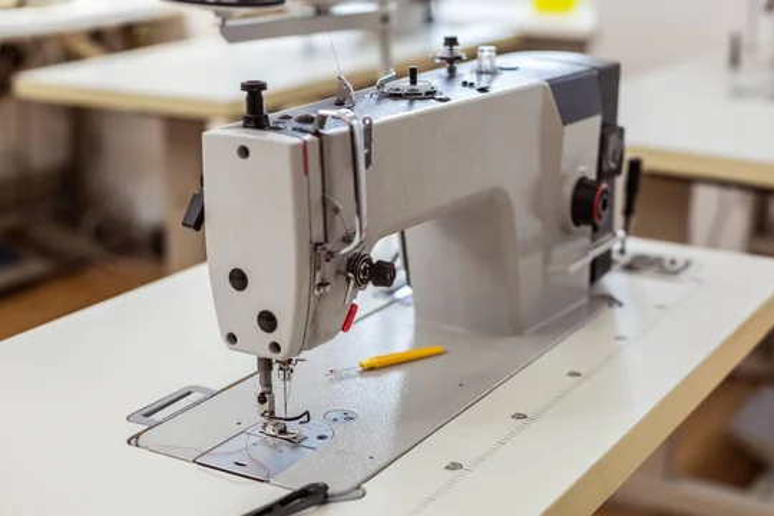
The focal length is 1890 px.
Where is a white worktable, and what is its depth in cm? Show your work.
Pixel: (221, 98)
Opposite edges: (15, 93), (513, 33)
Apparent size = √((513 − 15)² + (93 − 33)²) = 502 px
Actual size ≈ 90.0 cm
Distance = focal length × actual size / apparent size = 1890 × 90.0 / 502 = 338.8 cm
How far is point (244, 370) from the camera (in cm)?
193.7
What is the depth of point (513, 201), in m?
2.01
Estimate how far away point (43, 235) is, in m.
4.61
